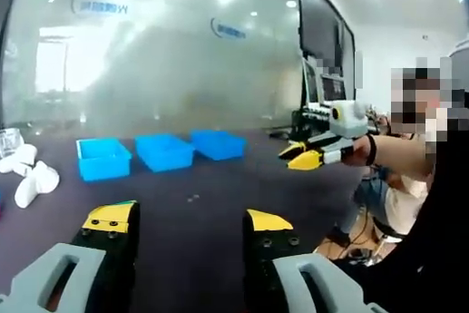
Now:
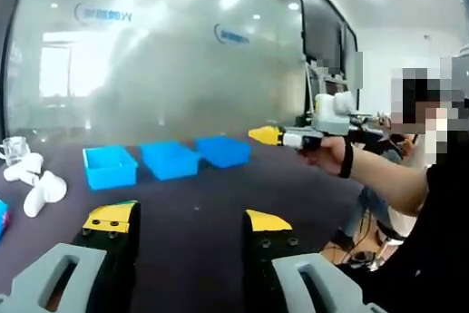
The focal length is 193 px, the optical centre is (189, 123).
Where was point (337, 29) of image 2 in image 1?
[334, 27]
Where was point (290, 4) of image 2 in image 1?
[288, 2]
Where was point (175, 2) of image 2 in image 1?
out of view
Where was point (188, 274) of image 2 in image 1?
[180, 267]
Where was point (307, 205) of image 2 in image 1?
[303, 199]
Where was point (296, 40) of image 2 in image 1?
[293, 36]
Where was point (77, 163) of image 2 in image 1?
[71, 155]
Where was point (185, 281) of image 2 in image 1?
[177, 274]
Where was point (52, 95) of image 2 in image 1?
[47, 90]
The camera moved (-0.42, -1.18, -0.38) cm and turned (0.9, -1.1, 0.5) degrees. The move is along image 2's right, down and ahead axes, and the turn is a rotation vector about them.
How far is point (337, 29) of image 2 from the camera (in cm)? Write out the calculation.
Match in image 1: (334, 27)
Lens distortion: too large to triangulate
Depth by eye ≈ 87.6 cm
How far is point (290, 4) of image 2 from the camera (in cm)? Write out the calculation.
Match in image 1: (288, 2)
Lens distortion: too large to triangulate
Depth by eye ≈ 116.9 cm
